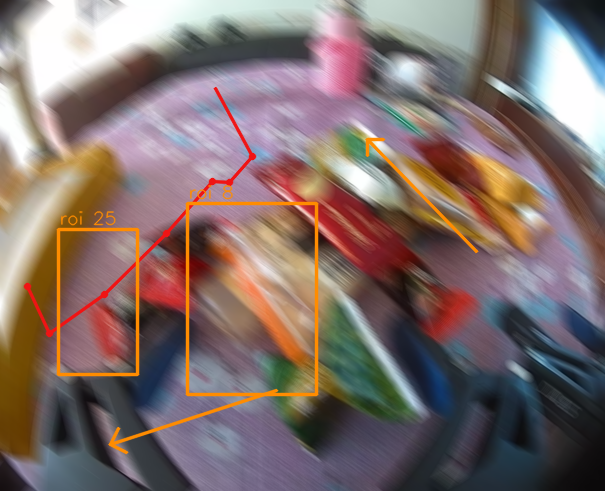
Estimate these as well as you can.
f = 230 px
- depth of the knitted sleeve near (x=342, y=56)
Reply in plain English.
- The knitted sleeve near (x=342, y=56) lies at roughly 9.7 inches from the camera.
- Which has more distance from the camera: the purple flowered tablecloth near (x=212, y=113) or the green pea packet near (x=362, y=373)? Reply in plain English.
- Between the purple flowered tablecloth near (x=212, y=113) and the green pea packet near (x=362, y=373), the one that lies farther from the camera is the purple flowered tablecloth.
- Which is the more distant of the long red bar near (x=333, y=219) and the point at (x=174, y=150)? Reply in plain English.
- In this photo, of the long red bar near (x=333, y=219) and the point at (x=174, y=150), the more distant one is the point at (x=174, y=150).
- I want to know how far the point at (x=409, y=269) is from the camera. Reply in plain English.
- Measured from the camera, the point at (x=409, y=269) is 4.6 inches away.
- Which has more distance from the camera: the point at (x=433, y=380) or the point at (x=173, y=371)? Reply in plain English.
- Between the point at (x=173, y=371) and the point at (x=433, y=380), the object deeper in the scene is the point at (x=173, y=371).
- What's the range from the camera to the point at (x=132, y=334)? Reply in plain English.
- The depth of the point at (x=132, y=334) is 3.8 inches.
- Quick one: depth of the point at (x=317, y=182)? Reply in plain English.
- From the lens, the point at (x=317, y=182) is about 4.5 inches away.
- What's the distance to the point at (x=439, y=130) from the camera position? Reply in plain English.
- The depth of the point at (x=439, y=130) is 9.6 inches.
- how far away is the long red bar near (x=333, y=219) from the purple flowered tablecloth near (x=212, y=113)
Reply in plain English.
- The long red bar near (x=333, y=219) lies at a distance from the purple flowered tablecloth near (x=212, y=113) of about 10.1 inches.
